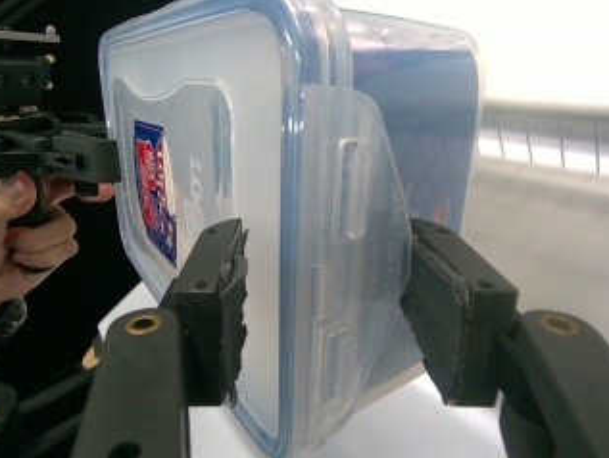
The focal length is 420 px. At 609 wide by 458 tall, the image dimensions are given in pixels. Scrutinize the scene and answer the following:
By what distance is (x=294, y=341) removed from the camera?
8.5cm

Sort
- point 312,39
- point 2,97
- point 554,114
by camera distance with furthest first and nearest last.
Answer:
point 554,114, point 2,97, point 312,39

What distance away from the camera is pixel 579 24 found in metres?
0.335

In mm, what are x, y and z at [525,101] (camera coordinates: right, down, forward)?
(190, -110, 366)

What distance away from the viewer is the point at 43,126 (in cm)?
26.4

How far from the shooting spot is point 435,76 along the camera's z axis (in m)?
0.098

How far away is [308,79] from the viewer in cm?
7.4

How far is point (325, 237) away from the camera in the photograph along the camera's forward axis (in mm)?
82

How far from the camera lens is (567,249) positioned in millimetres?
292

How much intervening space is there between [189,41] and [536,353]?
0.118m

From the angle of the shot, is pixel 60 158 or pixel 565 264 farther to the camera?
pixel 565 264

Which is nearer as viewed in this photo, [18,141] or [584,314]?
[18,141]

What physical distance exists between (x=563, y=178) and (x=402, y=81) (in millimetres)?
300

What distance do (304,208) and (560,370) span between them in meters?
0.047

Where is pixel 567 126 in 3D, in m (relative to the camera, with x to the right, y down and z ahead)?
(0.212, -0.083, 0.344)

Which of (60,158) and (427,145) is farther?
(60,158)

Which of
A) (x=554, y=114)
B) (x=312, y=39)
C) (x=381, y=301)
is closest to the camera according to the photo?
(x=312, y=39)

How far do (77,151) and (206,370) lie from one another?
7.67 inches

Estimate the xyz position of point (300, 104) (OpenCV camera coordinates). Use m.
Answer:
(-0.001, -0.022, 0.075)

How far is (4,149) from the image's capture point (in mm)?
223

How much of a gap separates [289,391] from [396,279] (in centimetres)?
3.5

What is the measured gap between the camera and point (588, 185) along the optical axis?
0.317 m

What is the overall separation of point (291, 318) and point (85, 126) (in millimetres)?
246
